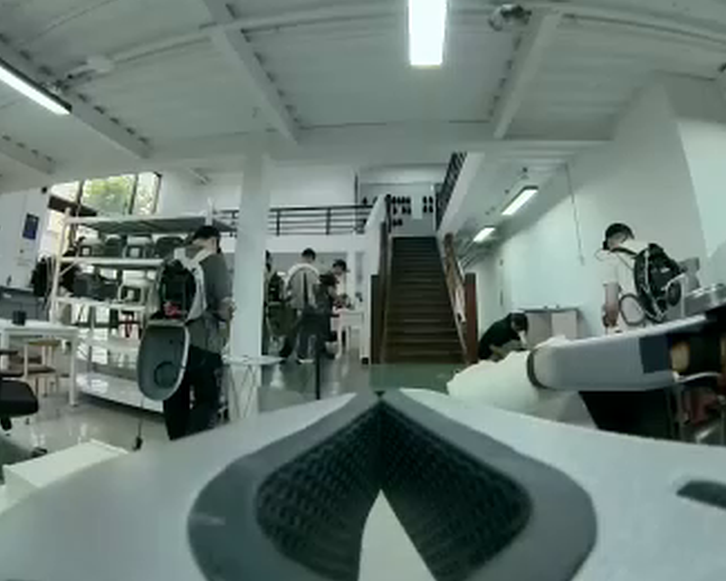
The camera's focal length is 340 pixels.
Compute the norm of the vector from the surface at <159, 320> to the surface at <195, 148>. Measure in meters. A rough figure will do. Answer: 2.5 m.
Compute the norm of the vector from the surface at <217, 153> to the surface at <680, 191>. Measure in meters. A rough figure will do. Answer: 4.5 m.
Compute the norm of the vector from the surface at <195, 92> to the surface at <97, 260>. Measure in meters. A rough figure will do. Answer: 2.0 m.
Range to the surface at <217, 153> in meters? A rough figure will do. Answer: 3.4 m.
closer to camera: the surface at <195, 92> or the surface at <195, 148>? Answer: The surface at <195, 92>.
